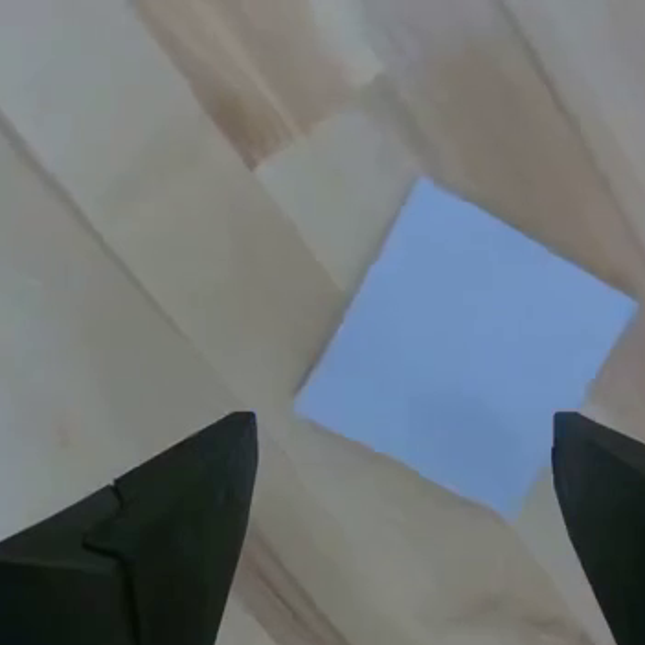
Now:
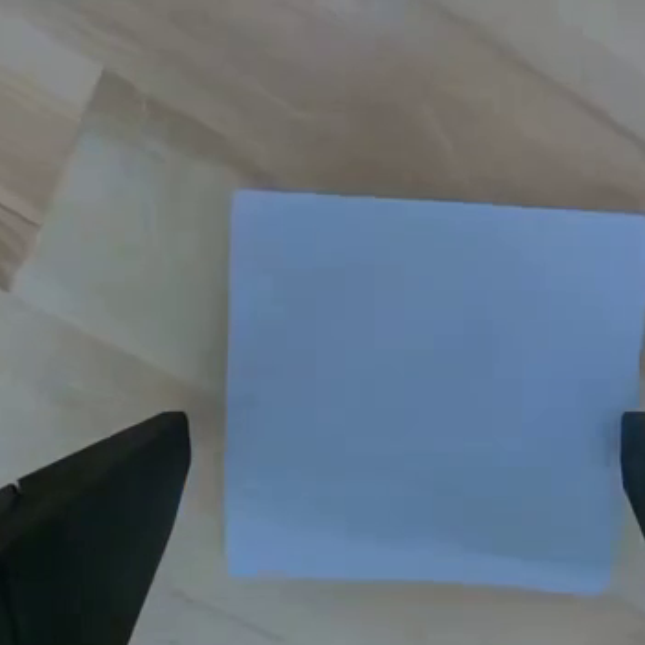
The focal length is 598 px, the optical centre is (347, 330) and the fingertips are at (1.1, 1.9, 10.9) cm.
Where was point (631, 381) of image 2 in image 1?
[579, 392]
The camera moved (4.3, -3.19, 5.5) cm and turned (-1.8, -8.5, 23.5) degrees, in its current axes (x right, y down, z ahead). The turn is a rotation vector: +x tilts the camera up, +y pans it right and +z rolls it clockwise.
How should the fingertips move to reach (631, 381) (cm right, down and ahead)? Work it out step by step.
Match in image 1: (579, 392)
Lens distortion: small
With the camera's turn undone = (579, 392) rotated by (1.8, 8.5, -23.5) degrees = (688, 254)
Disparity in y = 254 - 381 = -127 px
Pixels from centre = 254 - 330 = -76 px
Depth = (focal length * move down - pixels from centre * move ahead) / disparity = (598 * (-3.19) - (-76) * 5.5) / (-127) = (-1907.62 - (-418)) / (-127) = -1489.62 / (-127) = 11.7 cm
Right of the camera = (x - centre x) * depth / focal length = (631 - 347) * 11.7 / 598 = 5.6 cm
Down from the camera = (y - centre y) * depth / focal length = (381 - 330) * 11.7 / 598 = 1.0 cm
From the fingertips = (right, down, depth) - fingertips = (5.6, 1.0, 11.7) - (1.1, 1.9, 10.9) = (4.5, -0.9, 0.8) cm
Between the fingers? maybe
